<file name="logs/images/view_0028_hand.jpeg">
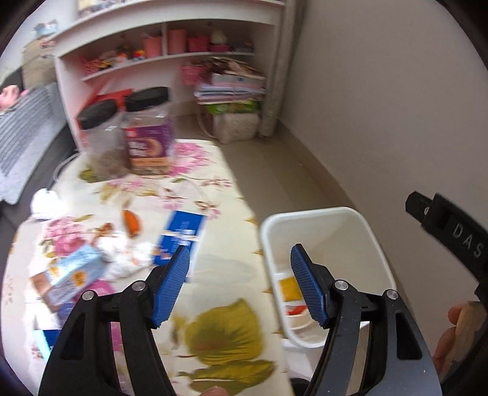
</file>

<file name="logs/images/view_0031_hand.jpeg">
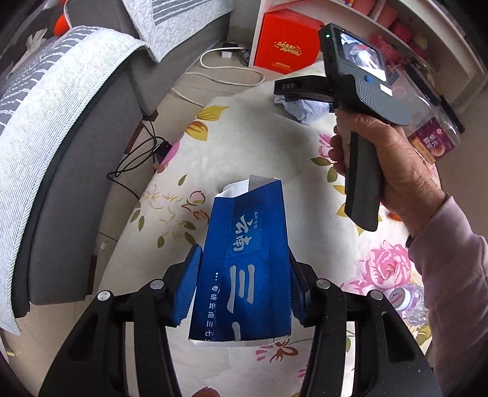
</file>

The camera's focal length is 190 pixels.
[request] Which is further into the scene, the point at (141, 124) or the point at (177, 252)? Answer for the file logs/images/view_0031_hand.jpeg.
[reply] the point at (141, 124)
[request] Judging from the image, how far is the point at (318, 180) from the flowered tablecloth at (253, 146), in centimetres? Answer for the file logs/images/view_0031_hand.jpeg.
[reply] 9.4 cm
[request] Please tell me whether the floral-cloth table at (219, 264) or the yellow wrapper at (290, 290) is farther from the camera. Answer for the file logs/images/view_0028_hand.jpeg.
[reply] the yellow wrapper
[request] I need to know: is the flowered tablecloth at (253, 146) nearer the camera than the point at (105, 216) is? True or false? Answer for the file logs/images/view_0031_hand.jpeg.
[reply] true
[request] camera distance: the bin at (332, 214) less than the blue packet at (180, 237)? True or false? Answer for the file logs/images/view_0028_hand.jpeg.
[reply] false
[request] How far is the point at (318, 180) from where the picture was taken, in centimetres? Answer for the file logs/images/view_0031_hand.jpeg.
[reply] 22.2 cm
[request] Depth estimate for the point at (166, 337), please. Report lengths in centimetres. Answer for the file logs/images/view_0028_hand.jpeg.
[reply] 17.6 cm
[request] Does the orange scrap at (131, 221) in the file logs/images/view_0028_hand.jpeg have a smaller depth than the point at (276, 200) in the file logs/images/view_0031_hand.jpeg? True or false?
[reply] false
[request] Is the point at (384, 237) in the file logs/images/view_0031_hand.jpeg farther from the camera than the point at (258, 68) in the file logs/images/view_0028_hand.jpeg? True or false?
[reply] false
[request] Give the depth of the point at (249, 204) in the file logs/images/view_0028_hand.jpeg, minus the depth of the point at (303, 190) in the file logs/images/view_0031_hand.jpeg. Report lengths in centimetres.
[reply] 46.1 cm
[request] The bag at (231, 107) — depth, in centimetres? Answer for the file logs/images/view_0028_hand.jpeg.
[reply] 79.1 cm
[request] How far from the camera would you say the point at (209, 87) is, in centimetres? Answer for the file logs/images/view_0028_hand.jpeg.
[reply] 71.9 cm
